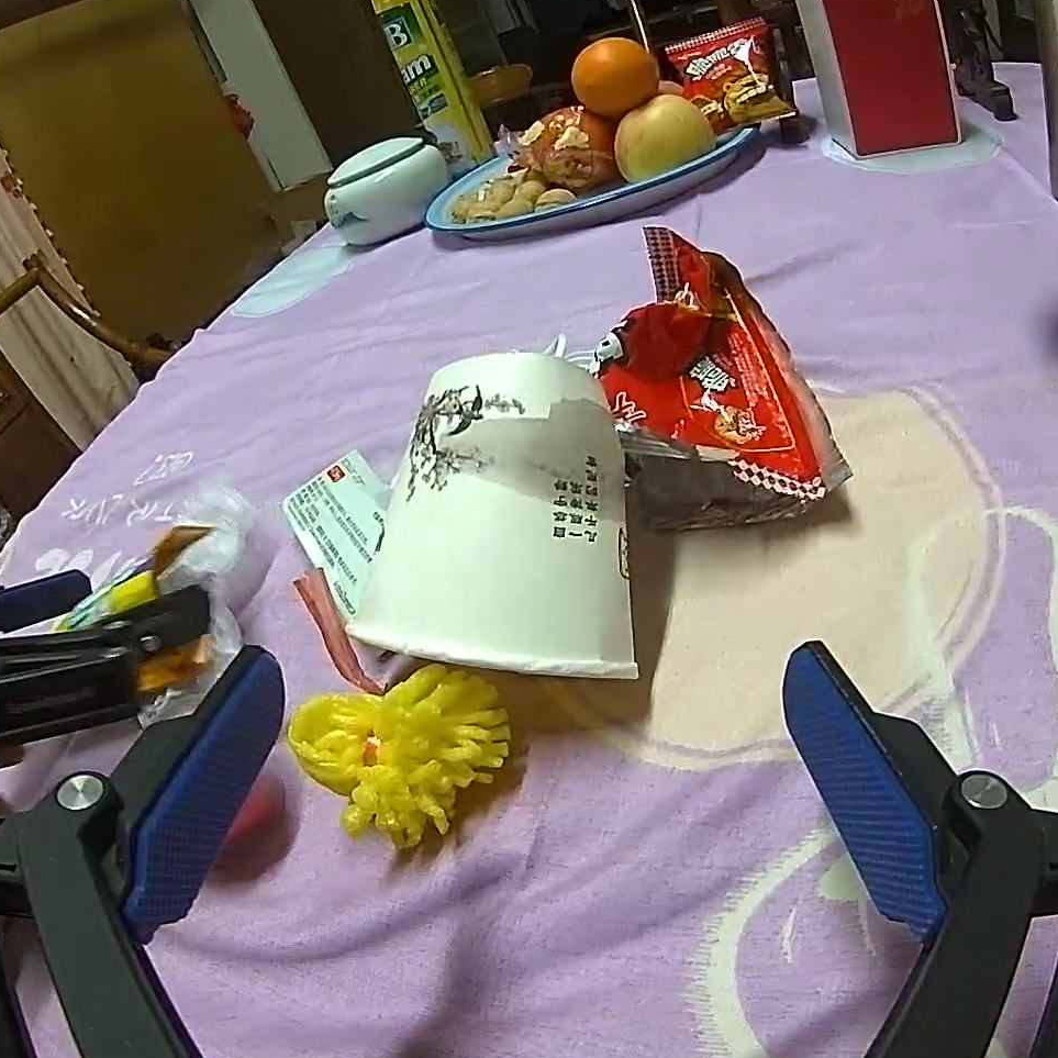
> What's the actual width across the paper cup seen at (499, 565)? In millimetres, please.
Close to 65 millimetres.
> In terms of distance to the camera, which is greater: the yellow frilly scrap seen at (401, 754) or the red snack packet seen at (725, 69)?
The red snack packet is the more distant one.
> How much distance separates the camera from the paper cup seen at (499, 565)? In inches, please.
The camera is 6 inches from the paper cup seen at (499, 565).
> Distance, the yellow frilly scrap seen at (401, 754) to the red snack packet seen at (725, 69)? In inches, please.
It's about 22 inches.
